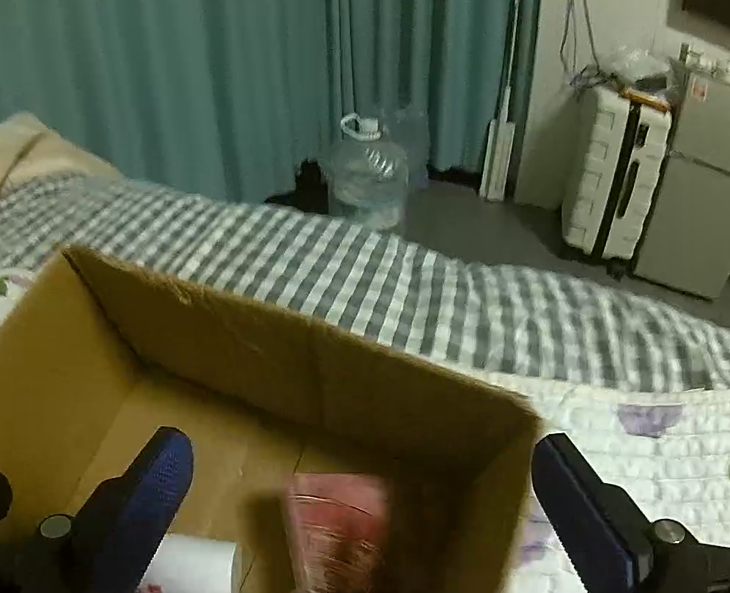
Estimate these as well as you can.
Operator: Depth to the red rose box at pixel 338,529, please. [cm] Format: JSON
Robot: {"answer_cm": 19.0}
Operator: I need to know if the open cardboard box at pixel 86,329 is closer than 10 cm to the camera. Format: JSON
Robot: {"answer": false}
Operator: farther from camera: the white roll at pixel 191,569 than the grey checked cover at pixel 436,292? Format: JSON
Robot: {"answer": false}
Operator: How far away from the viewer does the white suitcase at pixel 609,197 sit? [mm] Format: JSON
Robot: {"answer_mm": 1348}
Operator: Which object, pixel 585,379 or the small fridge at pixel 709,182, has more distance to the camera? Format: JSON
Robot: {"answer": "small fridge at pixel 709,182"}
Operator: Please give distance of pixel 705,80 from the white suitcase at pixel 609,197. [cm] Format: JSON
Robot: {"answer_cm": 54.8}
